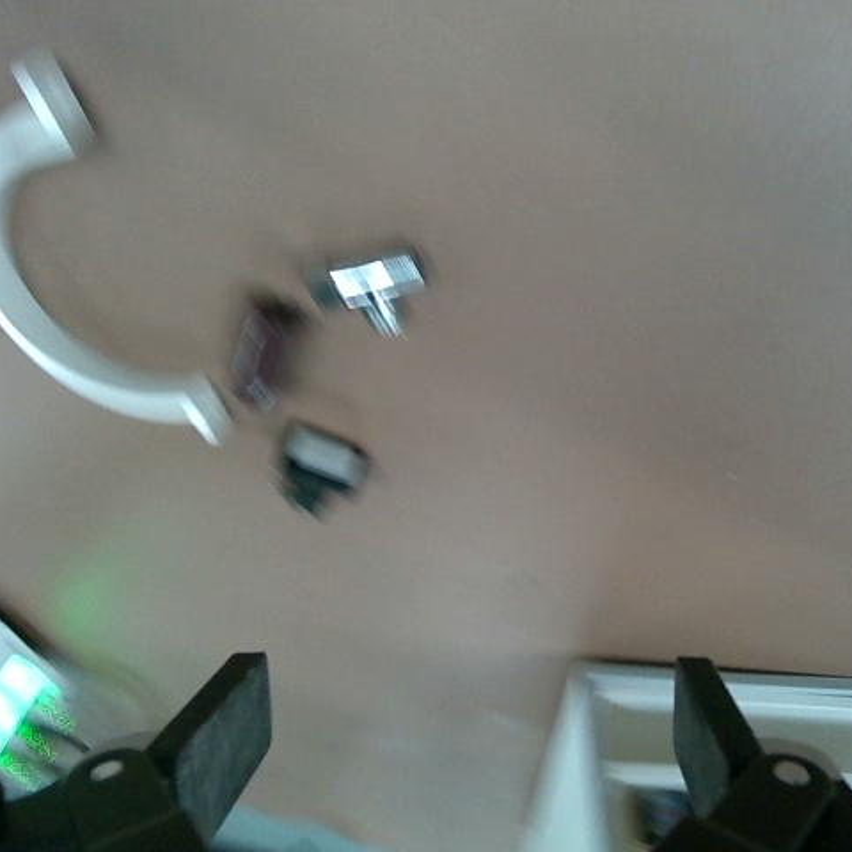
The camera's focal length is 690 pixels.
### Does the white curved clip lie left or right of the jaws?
left

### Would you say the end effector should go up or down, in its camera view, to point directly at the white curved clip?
up

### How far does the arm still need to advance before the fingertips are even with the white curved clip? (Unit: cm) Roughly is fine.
18

